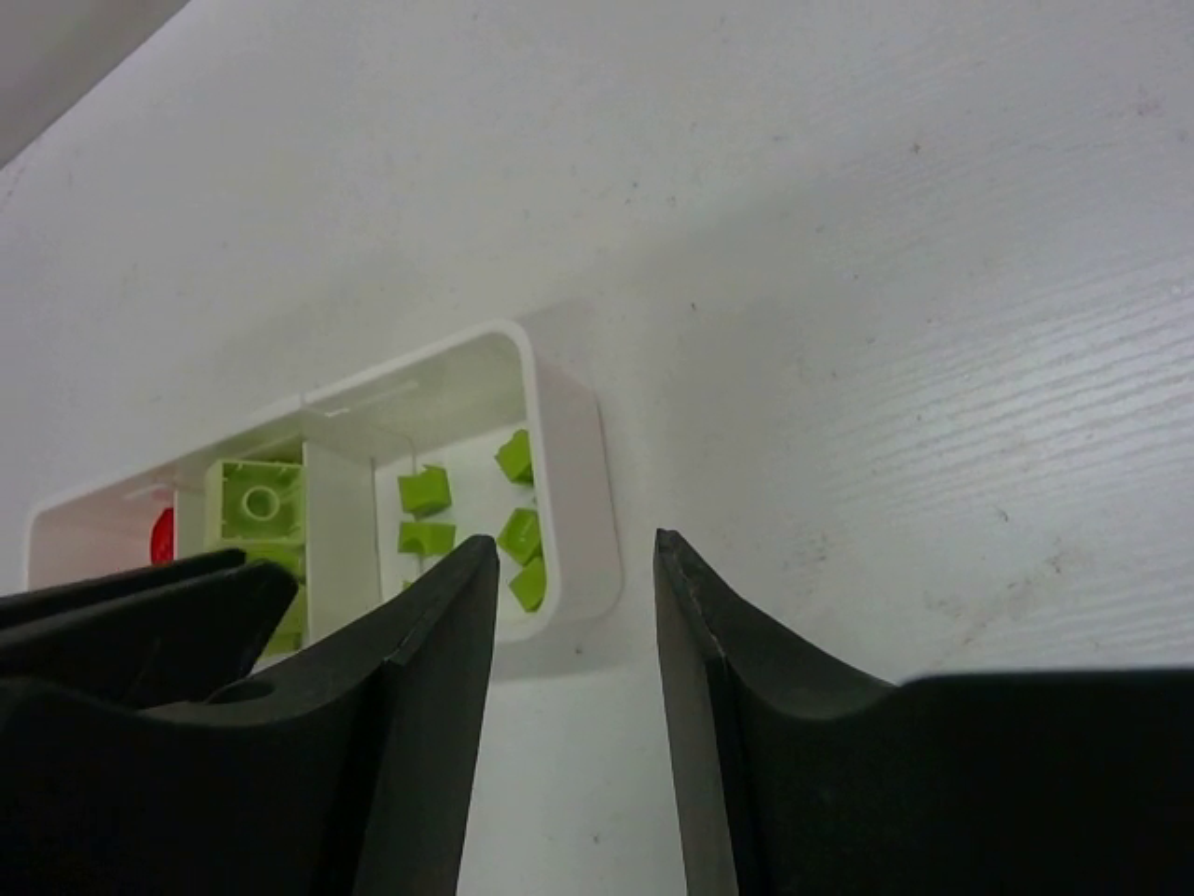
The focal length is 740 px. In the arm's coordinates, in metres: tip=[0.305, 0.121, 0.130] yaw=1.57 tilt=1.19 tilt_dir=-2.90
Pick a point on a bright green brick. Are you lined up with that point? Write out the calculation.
Bright green brick: pixel (424, 493)
Where the gripper would land, going straight down: (749, 581)
Gap right in the image ≈ -0.127 m
Gap up in the image ≈ 0.039 m
Image right, in the arm's axes = (cos(yaw), sin(yaw)) = (cos(1.57), sin(1.57)) = (0.001, 1.000)
Image up, in the arm's axes = (-sin(yaw), cos(yaw)) = (-1.000, 0.001)
Move = gap right × image right + gap up × image up = -0.127 × (0.001, 1.000) + 0.039 × (-1.000, 0.001) = (-0.039, -0.127) m
Target = tip + move = (0.305, 0.121) + (-0.039, -0.127) = (0.266, -0.006) m
Length of the move = √((-0.039)² + (-0.127)²) = 0.133 m
Lined up (within 0.02 m)? 0.133 ≥ 0.02, so no
